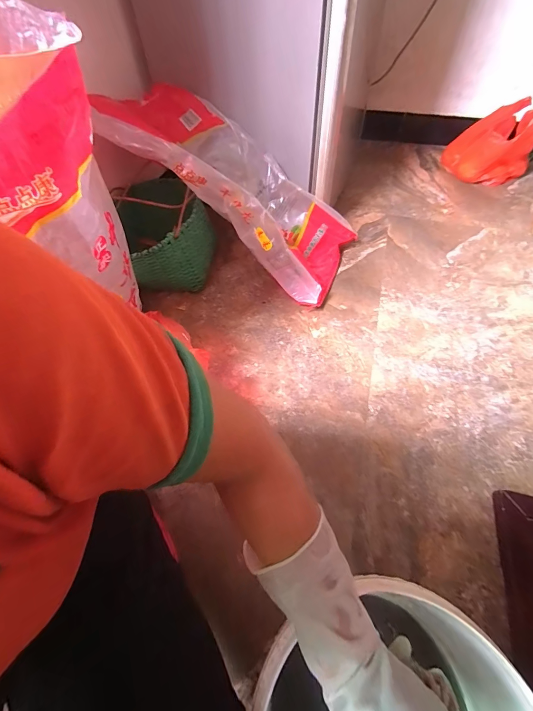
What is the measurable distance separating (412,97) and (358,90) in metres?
0.259

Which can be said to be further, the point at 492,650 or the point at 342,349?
the point at 342,349

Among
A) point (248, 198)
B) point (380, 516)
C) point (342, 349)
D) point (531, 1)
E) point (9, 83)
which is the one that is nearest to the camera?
point (9, 83)

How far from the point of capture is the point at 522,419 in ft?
2.332

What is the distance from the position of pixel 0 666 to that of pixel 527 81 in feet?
6.176

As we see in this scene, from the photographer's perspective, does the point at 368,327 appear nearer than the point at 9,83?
No

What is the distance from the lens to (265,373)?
78.3 cm

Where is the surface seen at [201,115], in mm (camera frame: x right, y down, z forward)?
(-184, -675, 844)

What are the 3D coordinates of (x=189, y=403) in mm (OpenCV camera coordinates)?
(-44, 26, 184)

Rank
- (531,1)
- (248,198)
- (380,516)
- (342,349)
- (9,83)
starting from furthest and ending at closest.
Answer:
(531,1) → (342,349) → (248,198) → (380,516) → (9,83)

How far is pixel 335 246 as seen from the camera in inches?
37.90

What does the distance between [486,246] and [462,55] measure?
2.526 ft

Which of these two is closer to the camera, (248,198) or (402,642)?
(402,642)

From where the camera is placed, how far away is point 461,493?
63.7cm

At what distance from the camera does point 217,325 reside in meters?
0.863

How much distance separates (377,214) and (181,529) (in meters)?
1.111

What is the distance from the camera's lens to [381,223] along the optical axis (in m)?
1.088

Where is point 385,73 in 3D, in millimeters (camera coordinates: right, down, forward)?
(459, -1090, 1163)

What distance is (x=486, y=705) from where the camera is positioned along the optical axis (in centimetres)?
41.8

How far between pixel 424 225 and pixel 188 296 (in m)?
0.838

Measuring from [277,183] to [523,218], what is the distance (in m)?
0.876

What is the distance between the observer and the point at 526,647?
0.542 m

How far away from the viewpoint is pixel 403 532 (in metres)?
0.612
